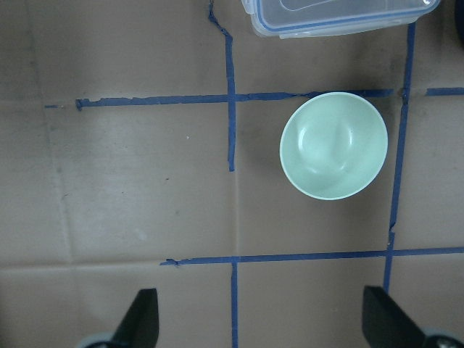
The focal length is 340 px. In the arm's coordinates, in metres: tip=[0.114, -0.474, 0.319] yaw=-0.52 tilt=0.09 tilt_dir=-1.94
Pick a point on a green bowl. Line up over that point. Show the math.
Green bowl: pixel (334, 141)
Where the gripper would land: (239, 173)
Error right in the picture: about 0.131 m
Error up in the picture: about 0.043 m
Picture right, in the arm's axes = (cos(yaw), sin(yaw)) = (cos(-0.52), sin(-0.52)) = (0.868, -0.497)
Picture up, in the arm's axes = (-sin(yaw), cos(yaw)) = (0.497, 0.868)
Move = error right * picture right + error up * picture up = 0.131 * (0.868, -0.497) + 0.043 * (0.497, 0.868) = (0.135, -0.028) m
New position = tip + move = (0.114, -0.474) + (0.135, -0.028) = (0.249, -0.502) m
Distance to move = sqrt(0.135^2 + (-0.028)^2) = 0.138 m
Lined up before moving (within 0.02 m)? 0.138 >= 0.02, so no
